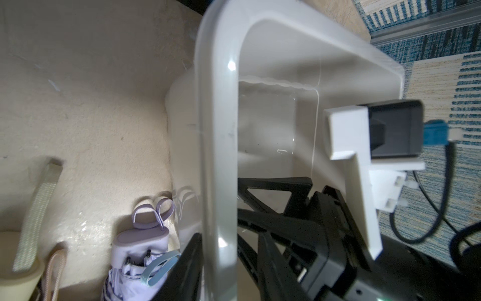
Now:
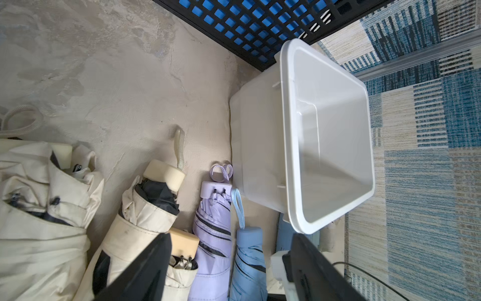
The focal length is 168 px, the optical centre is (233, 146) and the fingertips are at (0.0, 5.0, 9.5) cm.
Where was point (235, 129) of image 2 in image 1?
[173, 148]
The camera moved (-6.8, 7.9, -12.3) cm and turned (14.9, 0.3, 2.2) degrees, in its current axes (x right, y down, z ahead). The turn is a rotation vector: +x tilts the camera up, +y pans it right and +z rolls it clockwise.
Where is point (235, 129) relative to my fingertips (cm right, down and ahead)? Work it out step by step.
Match in image 1: (173, 148)
Lens distortion: small
With the camera's turn undone = (173, 148) rotated by (-14.9, -0.3, -2.2) degrees = (171, 195)
Shift in y = 195 - 129 = 66 px
Pixels from centre = 195 - 146 = 49 px
Depth = (focal length · move down - pixels from centre · move ahead) / shift = (168 · 7.9 - 49 · (-12.3)) / 66 = (1327.2 - (-602.7)) / 66 = 1929.9 / 66 = 29.2 cm
Right of the camera ≈ 0.4 cm
Down from the camera ≈ -2.7 cm
Offset = (right, down, depth) - fingertips = (0.4, -2.7, 29.2) - (0.0, 5.0, 9.5) = (0.4, -7.7, 19.7) cm
Is that point where the fingertips would close? no
